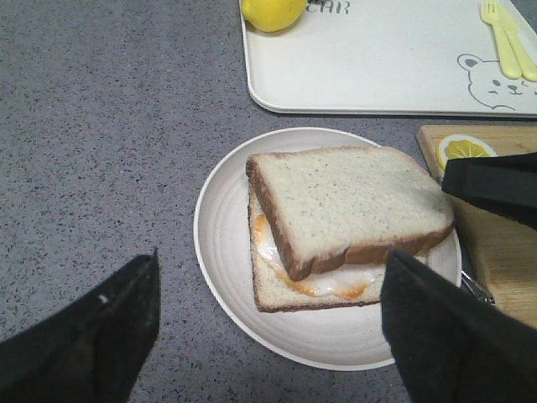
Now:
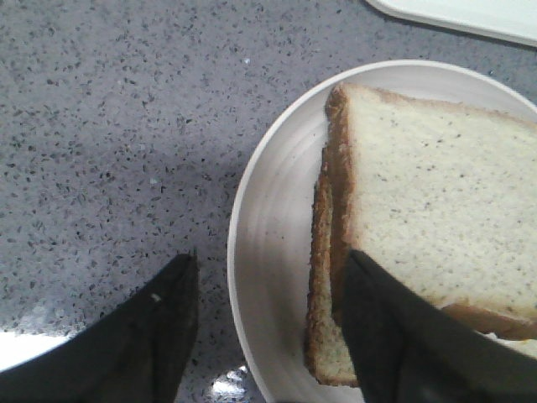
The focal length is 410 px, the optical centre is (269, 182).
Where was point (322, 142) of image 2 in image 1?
[248, 183]
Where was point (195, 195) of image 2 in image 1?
[173, 225]
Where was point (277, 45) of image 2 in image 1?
[214, 139]
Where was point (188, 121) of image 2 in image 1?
[165, 186]
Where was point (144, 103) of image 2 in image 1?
[137, 180]
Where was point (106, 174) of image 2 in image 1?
[118, 221]
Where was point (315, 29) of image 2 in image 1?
[236, 127]
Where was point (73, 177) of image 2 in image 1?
[97, 225]
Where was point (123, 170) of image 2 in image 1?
[128, 218]
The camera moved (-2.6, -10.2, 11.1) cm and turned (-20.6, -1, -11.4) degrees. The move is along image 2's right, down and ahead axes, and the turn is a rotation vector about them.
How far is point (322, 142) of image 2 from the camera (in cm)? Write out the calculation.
Match in image 1: (248, 183)
Lens distortion: small
Corrected for the turn = (248, 183) rotated by (20.6, 1, 11.4) degrees = (270, 26)
Shift in y = 26 - 142 = -116 px
Pixels from centre = 26 - 182 = -156 px
Depth = (focal length * move down - pixels from centre * move ahead) / shift = (410 * (-10.2) - (-156) * 11.1) / (-116) = (-4182 - (-1731.6)) / (-116) = -2450.4 / (-116) = 21.1 cm
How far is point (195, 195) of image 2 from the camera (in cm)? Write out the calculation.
Match in image 1: (173, 225)
Lens distortion: small
Corrected for the turn = (173, 225) rotated by (20.6, 1, 11.4) degrees = (186, 56)
Shift in y = 56 - 195 = -139 px
Pixels from centre = 56 - 182 = -126 px
Depth = (focal length * move down - pixels from centre * move ahead) / shift = (410 * (-10.2) - (-126) * 11.1) / (-139) = (-4182 - (-1398.6)) / (-139) = -2783.4 / (-139) = 20.0 cm
